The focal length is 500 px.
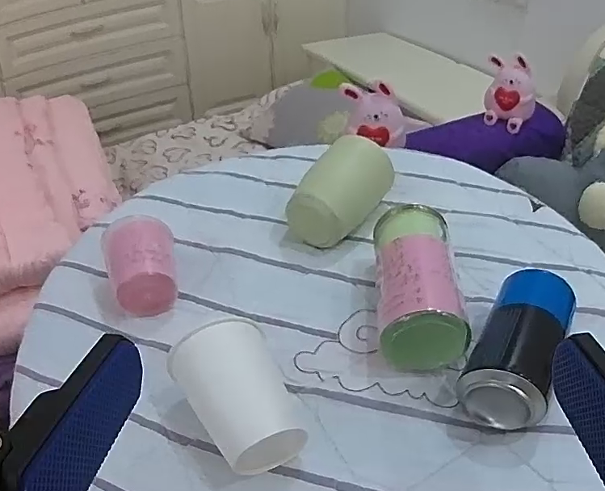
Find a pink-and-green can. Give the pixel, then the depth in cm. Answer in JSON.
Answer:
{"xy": [419, 298], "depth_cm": 33.3}

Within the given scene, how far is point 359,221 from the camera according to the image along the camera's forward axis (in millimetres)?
477

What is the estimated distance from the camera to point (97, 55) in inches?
69.57

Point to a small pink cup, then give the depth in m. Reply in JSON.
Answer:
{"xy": [141, 265], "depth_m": 0.392}

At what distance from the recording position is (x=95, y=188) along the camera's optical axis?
1070mm

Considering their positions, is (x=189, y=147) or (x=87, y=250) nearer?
(x=87, y=250)

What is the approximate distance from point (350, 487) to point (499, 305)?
165 mm

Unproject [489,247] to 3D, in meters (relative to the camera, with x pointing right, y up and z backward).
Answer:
(0.181, -0.004, -0.463)

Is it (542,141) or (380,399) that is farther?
(542,141)

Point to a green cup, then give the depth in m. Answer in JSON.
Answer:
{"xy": [341, 189], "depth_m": 0.459}

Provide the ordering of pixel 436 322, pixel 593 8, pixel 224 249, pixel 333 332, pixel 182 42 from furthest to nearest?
pixel 182 42 > pixel 593 8 > pixel 224 249 > pixel 333 332 > pixel 436 322

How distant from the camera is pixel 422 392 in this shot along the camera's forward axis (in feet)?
1.122

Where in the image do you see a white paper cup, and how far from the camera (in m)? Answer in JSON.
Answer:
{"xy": [238, 404], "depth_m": 0.283}

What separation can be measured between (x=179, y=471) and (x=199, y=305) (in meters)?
0.159

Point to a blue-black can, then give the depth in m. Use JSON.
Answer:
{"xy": [516, 350], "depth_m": 0.293}

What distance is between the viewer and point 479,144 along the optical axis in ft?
3.056

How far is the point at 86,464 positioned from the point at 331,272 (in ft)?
1.223

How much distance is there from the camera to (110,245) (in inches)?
16.12

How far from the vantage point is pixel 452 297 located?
0.336 m

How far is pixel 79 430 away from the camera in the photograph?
0.085 metres

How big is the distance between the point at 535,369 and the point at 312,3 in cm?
213.5

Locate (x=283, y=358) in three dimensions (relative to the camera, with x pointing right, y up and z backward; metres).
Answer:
(-0.016, -0.087, -0.377)
